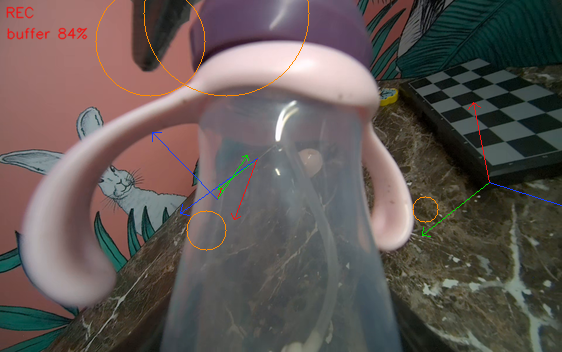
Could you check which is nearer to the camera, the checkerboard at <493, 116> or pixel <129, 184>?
checkerboard at <493, 116>
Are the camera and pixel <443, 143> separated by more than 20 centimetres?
yes
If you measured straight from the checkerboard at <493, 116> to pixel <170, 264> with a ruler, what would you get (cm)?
62.3
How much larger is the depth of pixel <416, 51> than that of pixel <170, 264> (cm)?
11.7
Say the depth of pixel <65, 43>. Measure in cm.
38.4
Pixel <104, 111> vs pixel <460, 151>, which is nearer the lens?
pixel <460, 151>
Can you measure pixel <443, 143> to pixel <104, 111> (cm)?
67.6
